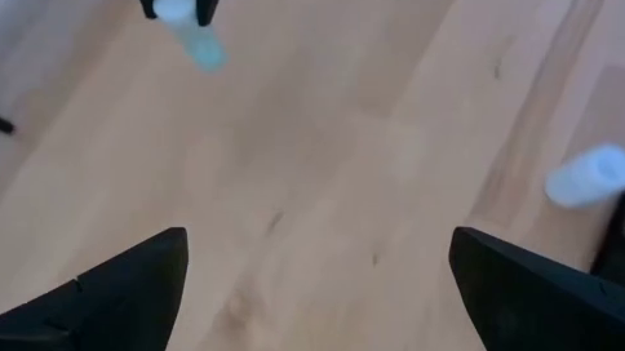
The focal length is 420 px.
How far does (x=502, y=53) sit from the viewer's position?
39.5cm

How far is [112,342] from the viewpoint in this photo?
2.61 inches

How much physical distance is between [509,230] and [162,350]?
12.82 inches

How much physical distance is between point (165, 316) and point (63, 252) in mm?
331

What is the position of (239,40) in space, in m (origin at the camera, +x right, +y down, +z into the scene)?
(-0.073, -0.133, 0.408)

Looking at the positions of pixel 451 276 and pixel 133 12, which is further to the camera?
pixel 133 12

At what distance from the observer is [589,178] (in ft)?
0.999

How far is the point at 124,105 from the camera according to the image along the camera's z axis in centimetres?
39.3

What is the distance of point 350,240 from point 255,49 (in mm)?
204

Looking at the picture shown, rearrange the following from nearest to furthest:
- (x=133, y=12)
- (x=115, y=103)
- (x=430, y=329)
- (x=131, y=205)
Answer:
(x=430, y=329), (x=131, y=205), (x=115, y=103), (x=133, y=12)

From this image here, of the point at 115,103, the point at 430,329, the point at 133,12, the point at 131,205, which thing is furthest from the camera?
the point at 133,12

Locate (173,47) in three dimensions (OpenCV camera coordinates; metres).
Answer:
(-0.140, -0.129, 0.409)

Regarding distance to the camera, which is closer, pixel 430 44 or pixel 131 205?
pixel 131 205

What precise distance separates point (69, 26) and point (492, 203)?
0.449 metres

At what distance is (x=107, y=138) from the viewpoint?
385 millimetres

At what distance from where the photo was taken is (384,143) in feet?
1.228

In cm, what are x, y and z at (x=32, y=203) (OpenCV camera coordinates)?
(-26.2, 2.6, 37.0)

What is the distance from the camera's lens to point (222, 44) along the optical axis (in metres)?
0.408

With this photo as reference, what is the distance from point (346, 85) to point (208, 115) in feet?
0.432

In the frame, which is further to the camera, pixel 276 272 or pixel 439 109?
pixel 439 109

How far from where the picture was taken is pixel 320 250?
350mm

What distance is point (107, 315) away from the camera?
0.211 feet

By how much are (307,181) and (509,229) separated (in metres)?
0.169
